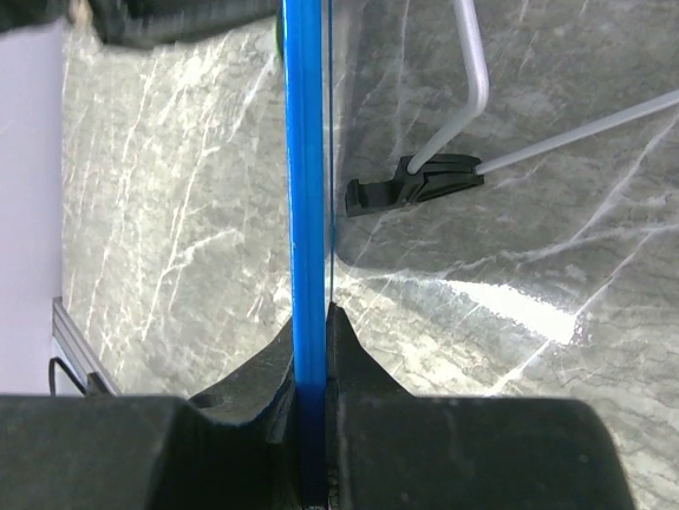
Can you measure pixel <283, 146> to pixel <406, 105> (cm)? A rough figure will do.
approx 10 cm

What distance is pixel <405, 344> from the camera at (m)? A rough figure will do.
The depth is 0.26 m.

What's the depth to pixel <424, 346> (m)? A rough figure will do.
0.25 m, roughly.

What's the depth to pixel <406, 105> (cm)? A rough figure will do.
25 cm, roughly.

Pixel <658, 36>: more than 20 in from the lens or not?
nope

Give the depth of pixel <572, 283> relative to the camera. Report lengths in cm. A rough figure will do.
The camera is 20 cm from pixel <572, 283>.

